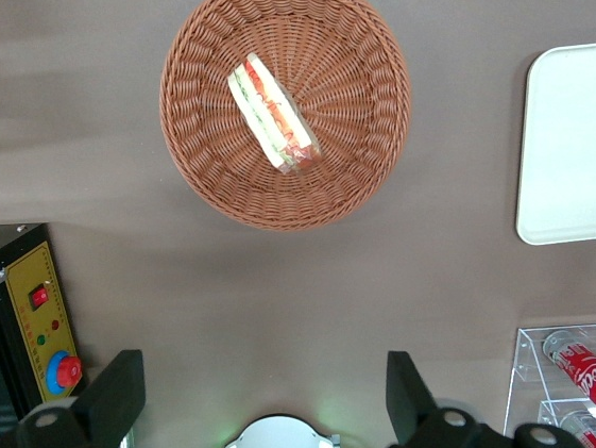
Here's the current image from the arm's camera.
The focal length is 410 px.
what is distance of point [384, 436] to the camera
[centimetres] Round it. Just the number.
72
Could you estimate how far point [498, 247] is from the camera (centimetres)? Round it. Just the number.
60
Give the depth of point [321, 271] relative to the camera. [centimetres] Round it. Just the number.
61
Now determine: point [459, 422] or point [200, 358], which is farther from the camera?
point [200, 358]
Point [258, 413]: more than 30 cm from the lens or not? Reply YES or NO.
YES.
